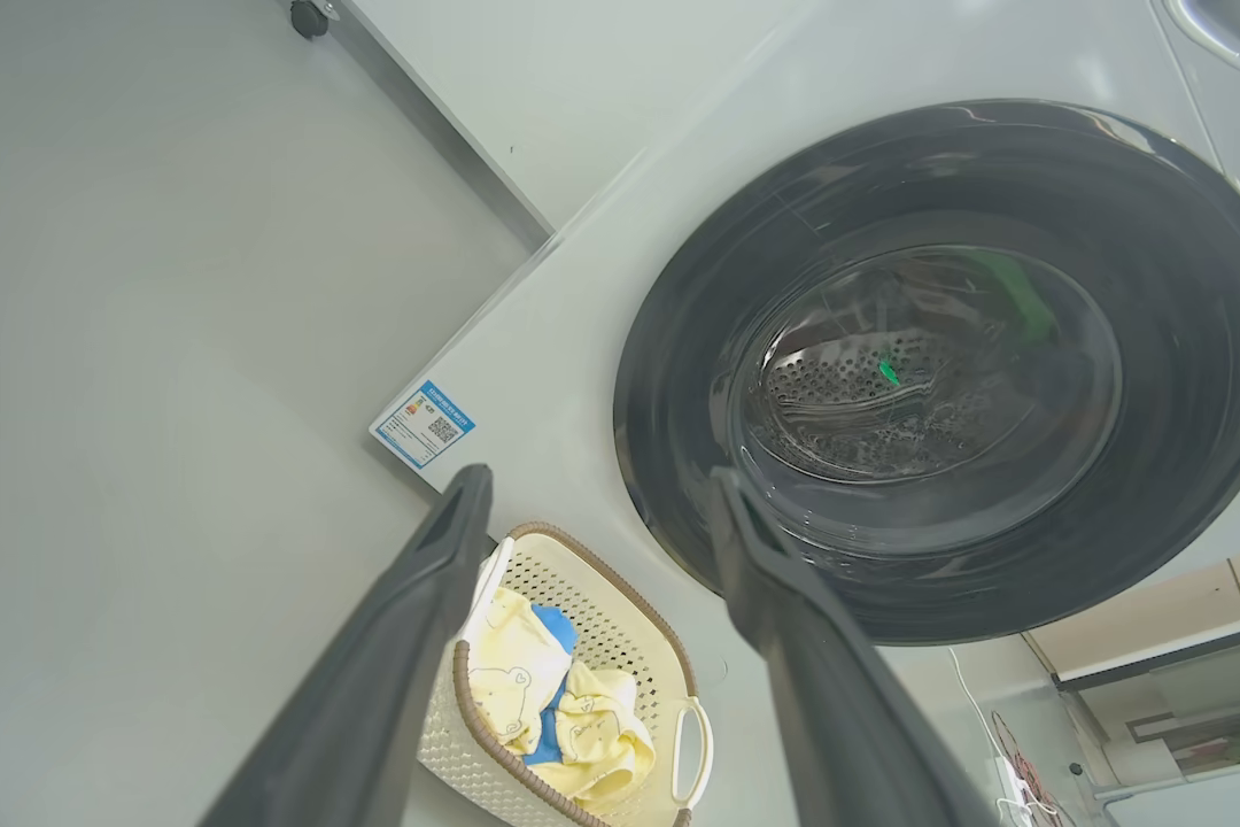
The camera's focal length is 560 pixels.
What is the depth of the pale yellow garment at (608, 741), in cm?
56.5
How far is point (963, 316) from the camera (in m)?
0.459
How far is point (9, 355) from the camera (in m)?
0.430
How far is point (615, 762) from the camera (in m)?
0.543
